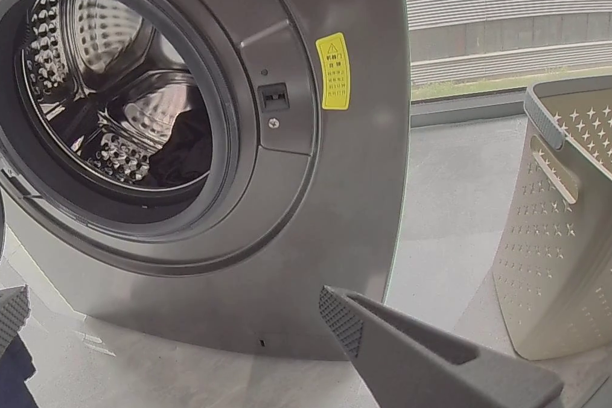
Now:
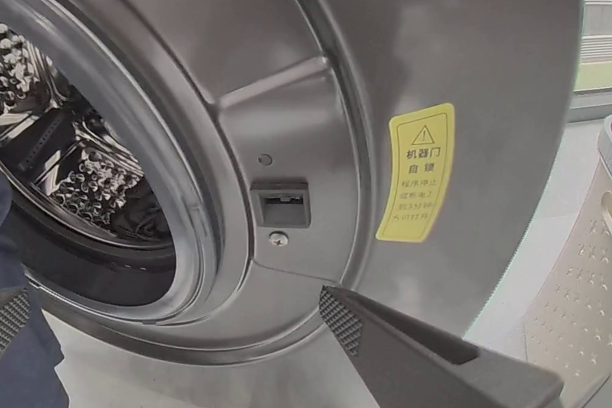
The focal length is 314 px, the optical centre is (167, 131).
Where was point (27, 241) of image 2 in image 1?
[75, 190]
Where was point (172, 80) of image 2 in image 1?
[219, 34]
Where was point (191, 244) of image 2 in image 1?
[223, 132]
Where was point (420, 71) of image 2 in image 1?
[326, 20]
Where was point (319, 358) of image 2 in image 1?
[309, 234]
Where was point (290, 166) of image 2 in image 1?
[277, 76]
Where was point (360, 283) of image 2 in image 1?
[322, 146]
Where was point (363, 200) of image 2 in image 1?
[312, 87]
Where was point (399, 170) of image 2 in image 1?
[325, 67]
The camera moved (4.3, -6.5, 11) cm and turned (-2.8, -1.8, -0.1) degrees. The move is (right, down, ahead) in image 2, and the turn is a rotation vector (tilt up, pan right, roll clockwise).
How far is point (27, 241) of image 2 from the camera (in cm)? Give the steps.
Same point in image 1: (75, 190)
Lens distortion: too large to triangulate
Estimated depth ≈ 33.3 cm
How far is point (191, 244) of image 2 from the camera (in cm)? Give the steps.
Same point in image 1: (223, 132)
Lens distortion: small
Without the rotation = (223, 132) rotated by (2.8, 1.8, 0.1) degrees = (233, 117)
Shift in y = 117 - 244 = -127 px
Pixels from centre = 117 - 131 = -14 px
Depth = (focal length * move down - pixels from centre * move ahead) / shift = (314 * (-6.5) - (-14) * 11) / (-127) = (-2041 - (-154)) / (-127) = -1887 / (-127) = 14.9 cm
